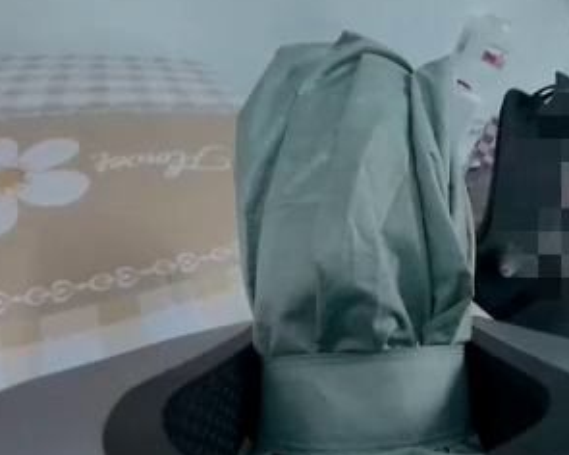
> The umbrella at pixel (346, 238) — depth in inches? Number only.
3.4
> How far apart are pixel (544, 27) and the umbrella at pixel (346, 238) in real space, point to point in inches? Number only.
109.7
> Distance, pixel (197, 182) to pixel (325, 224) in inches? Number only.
10.9
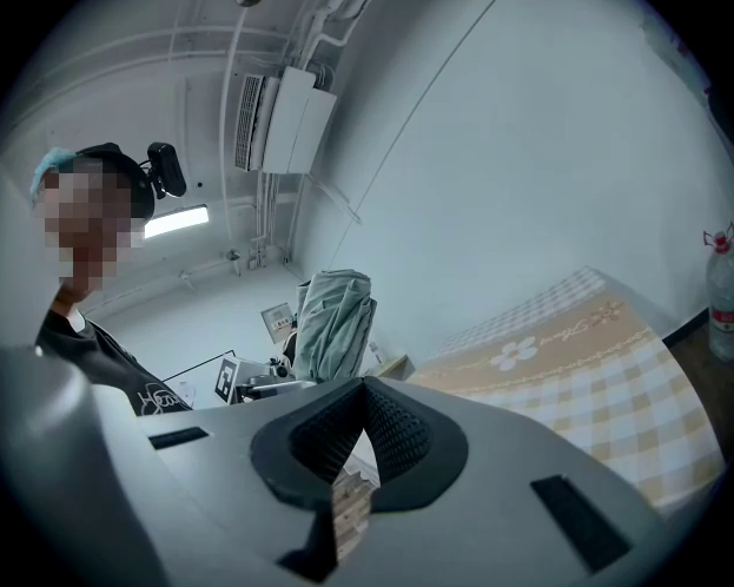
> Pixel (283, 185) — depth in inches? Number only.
63.7
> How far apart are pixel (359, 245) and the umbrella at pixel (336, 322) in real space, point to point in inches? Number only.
54.1
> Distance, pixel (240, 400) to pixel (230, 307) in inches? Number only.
88.8
